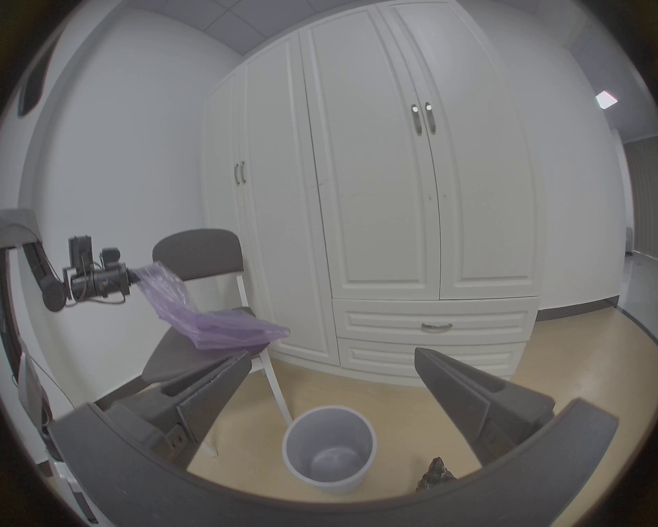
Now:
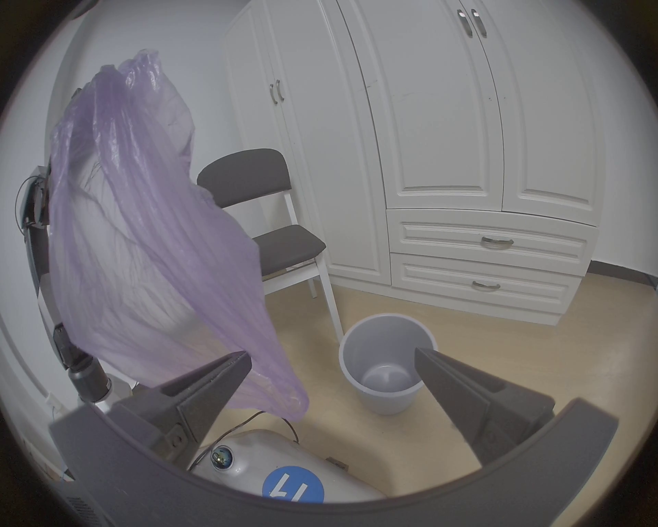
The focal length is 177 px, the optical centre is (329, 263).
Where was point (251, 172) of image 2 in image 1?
[206, 251]
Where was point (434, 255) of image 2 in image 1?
[378, 340]
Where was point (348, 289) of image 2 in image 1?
[299, 367]
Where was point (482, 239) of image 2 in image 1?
[422, 325]
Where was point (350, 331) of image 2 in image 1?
[293, 424]
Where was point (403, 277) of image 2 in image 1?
[351, 359]
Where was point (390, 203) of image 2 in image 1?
[335, 294]
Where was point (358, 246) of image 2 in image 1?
[307, 329]
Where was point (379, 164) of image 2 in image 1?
[326, 258]
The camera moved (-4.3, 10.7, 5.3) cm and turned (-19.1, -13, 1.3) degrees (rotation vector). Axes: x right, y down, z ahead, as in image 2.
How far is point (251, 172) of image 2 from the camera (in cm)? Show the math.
Match in image 1: (206, 251)
Lens distortion: too large to triangulate
Depth by eye ≈ 64.4 cm
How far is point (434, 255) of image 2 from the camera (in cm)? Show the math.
Match in image 1: (378, 340)
Lens distortion: too large to triangulate
Depth by eye ≈ 61.1 cm
